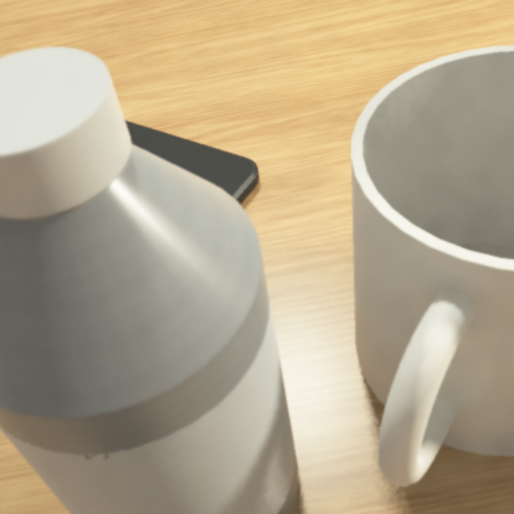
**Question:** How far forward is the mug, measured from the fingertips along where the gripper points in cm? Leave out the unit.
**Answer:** 17.1

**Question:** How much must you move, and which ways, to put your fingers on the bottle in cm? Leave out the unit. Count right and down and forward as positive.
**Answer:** -3.4, -0.2, 4.1

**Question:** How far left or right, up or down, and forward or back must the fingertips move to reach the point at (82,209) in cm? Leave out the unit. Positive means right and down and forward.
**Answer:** -3.9, -2.2, 4.5

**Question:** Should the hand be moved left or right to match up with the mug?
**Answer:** right

